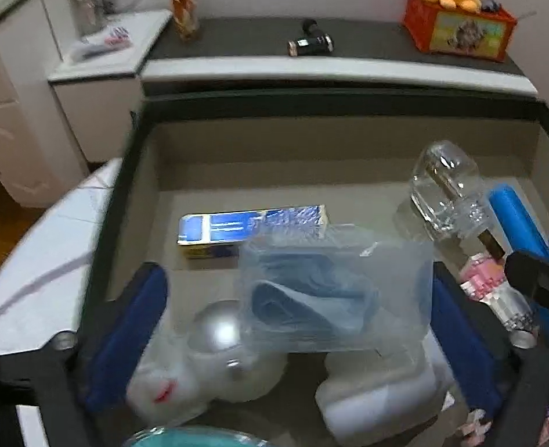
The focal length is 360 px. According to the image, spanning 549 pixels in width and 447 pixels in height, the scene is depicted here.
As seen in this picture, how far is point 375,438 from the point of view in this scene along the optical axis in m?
0.12

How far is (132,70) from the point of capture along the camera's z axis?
0.81 m

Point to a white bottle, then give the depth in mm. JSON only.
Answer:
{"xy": [206, 361], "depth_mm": 123}

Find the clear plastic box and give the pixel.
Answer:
(333, 297)

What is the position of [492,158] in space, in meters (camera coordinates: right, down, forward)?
(0.161, -0.042, 0.226)

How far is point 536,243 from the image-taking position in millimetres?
131

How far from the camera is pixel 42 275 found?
0.19 metres

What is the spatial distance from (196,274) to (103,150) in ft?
3.42

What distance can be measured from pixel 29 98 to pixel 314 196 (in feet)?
3.03

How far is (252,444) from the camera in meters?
0.11

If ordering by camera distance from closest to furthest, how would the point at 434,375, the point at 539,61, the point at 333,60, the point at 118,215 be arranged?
the point at 434,375
the point at 118,215
the point at 333,60
the point at 539,61

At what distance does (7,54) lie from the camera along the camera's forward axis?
2.062 ft

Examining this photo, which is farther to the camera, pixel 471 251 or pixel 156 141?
pixel 156 141

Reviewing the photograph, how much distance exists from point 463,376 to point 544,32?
156.2 centimetres

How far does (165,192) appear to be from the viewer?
8.63 inches

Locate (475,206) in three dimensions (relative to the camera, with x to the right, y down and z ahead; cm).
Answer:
(10.7, -0.6, 17.0)

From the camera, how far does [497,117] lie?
8.04 inches

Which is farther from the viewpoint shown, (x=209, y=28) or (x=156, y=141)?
(x=209, y=28)
